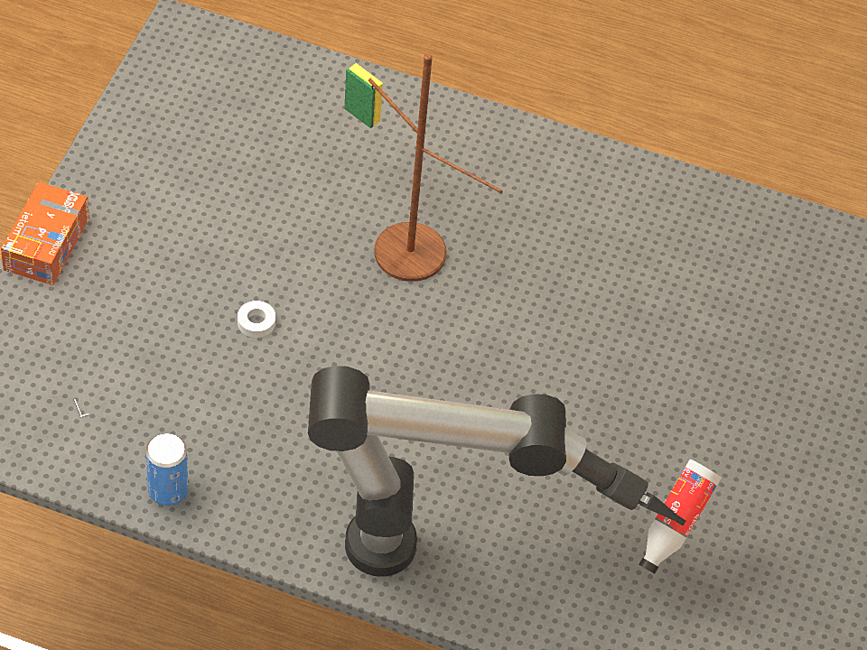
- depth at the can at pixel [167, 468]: 4.06 meters
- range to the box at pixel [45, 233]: 4.39 meters
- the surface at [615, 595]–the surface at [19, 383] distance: 1.07 meters
